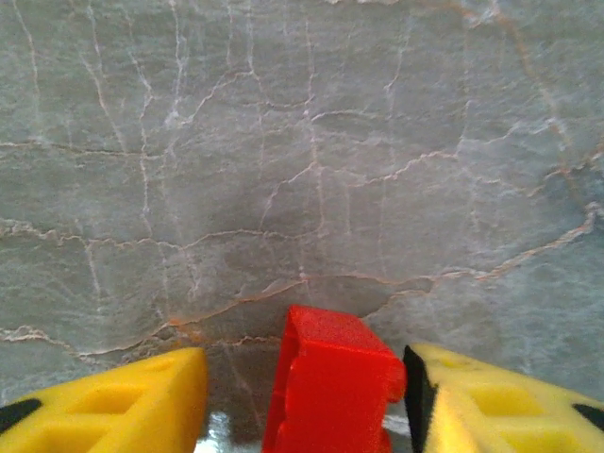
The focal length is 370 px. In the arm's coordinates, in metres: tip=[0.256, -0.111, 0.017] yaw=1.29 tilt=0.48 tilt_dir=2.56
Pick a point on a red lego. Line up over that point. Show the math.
Red lego: at (332, 377)
Where the gripper would land: (302, 364)
Offset right in the picture: about 0.002 m
Offset up in the picture: about 0.006 m (measured in the arm's xy plane; from this camera angle, the point appears below the landing spot)
Picture right, in the arm's axes = (cos(yaw), sin(yaw)) = (cos(1.29), sin(1.29)) = (0.277, 0.961)
Picture up, in the arm's axes = (-sin(yaw), cos(yaw)) = (-0.961, 0.277)
Move = offset right * picture right + offset up * picture up = 0.002 * (0.277, 0.961) + 0.006 * (-0.961, 0.277) = (-0.005, 0.004) m
New position = tip + move = (0.256, -0.111) + (-0.005, 0.004) = (0.251, -0.107) m
Distance to move = sqrt((-0.005)^2 + 0.004^2) = 0.006 m
Lined up before the move (within 0.02 m)? 0.006 < 0.02, so yes
